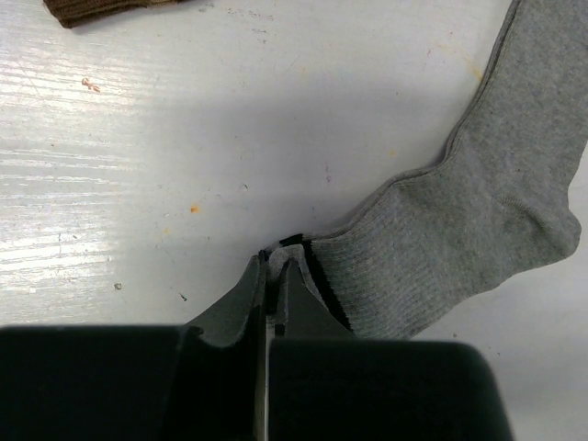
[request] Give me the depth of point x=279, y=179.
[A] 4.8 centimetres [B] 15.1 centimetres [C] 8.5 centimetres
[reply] B
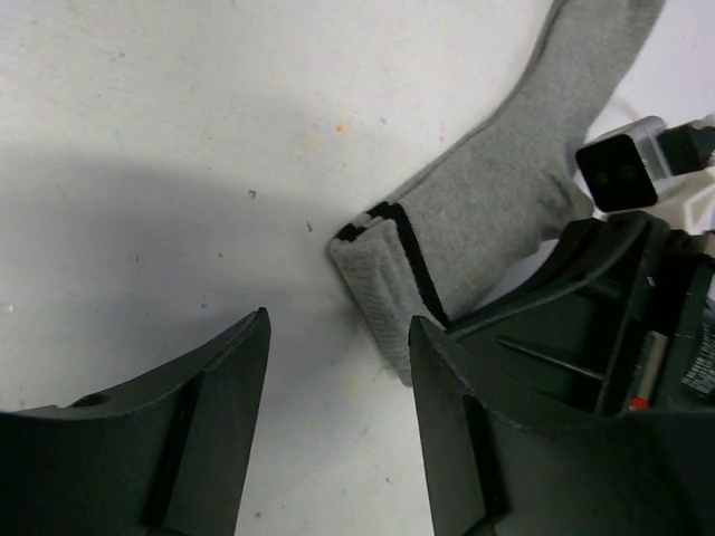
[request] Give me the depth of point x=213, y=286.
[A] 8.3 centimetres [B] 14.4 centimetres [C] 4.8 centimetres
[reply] B
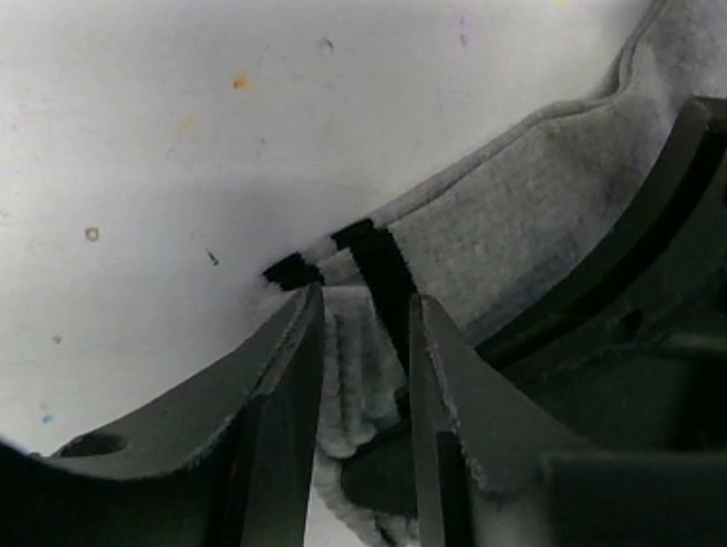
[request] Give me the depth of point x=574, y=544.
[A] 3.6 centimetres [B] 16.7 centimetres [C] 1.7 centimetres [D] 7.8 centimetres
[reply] A
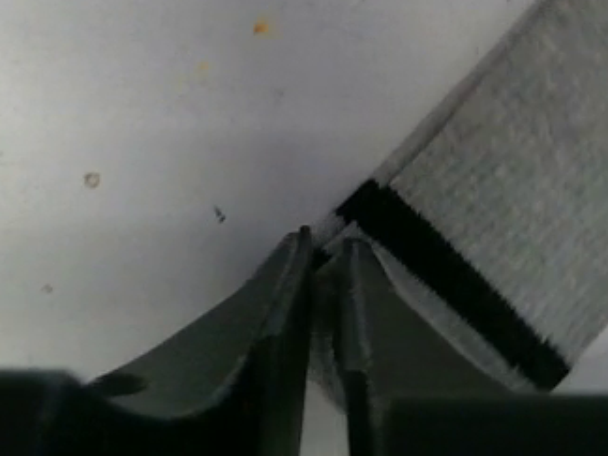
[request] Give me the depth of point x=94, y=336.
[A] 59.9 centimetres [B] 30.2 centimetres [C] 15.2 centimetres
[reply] C
